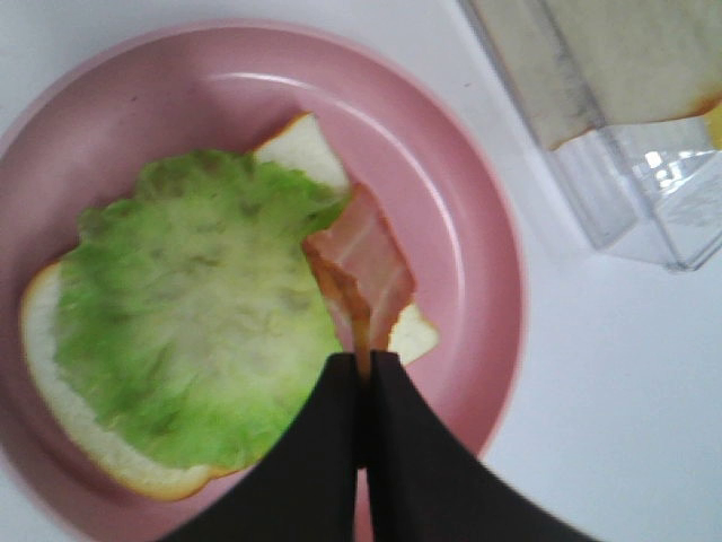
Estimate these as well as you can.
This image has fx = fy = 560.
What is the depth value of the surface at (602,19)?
0.207m.
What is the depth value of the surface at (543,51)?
0.239m.
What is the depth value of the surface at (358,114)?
0.232m.
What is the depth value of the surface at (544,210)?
0.283m.
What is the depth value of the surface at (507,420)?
0.278m.
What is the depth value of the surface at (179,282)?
0.193m.
